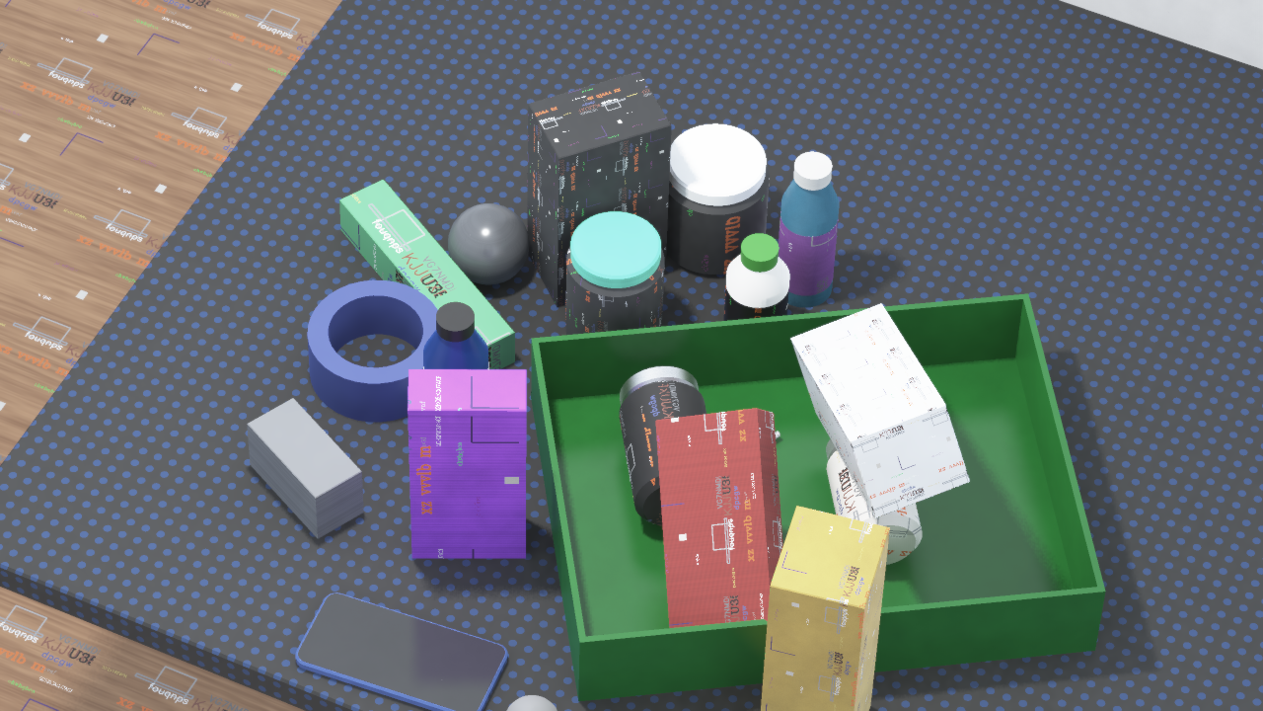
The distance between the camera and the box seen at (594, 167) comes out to 11.1 ft.
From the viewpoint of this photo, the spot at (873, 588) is 10.0 ft away.
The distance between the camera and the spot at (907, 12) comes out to 12.2 ft.
